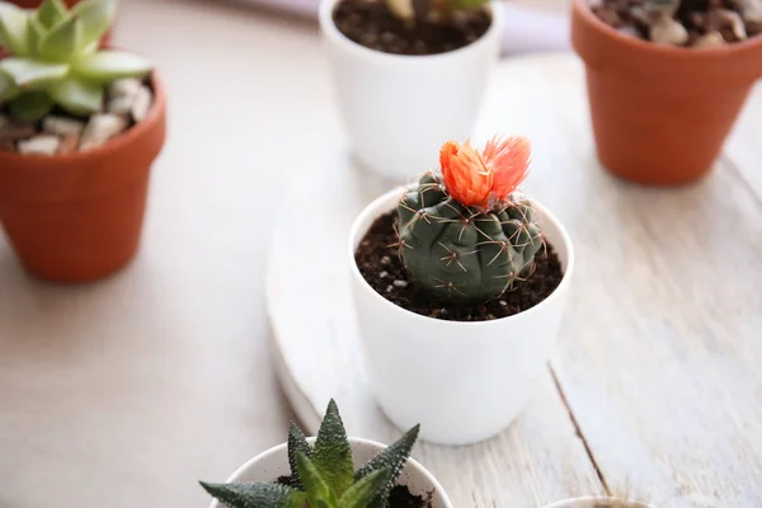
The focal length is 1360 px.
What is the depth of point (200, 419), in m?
0.480
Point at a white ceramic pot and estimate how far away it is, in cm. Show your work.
Pixel: (455, 352)
Edge pixels: (363, 347), (549, 357)
Apparent size = √((549 - 363)² + (357 - 347)²) = 186 px
True size ≈ 5.8 cm
Depth = focal length × true size / apparent size = 1360 × 5.8 / 186 = 42.4 cm
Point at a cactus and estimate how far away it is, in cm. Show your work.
Pixel: (470, 224)
Edge pixels: (445, 299), (498, 139)
Apparent size = √((498 - 445)² + (299 - 139)²) = 169 px
True size ≈ 5.0 cm
Depth = focal length × true size / apparent size = 1360 × 5.0 / 169 = 40.2 cm
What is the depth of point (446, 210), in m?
0.403
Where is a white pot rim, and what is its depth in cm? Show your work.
Pixel: (352, 441)
Edge pixels: (240, 466), (438, 481)
Apparent size = √((438 - 240)² + (481 - 466)²) = 199 px
True size ≈ 5.6 cm
Depth = focal length × true size / apparent size = 1360 × 5.6 / 199 = 38.3 cm
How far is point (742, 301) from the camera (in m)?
0.500
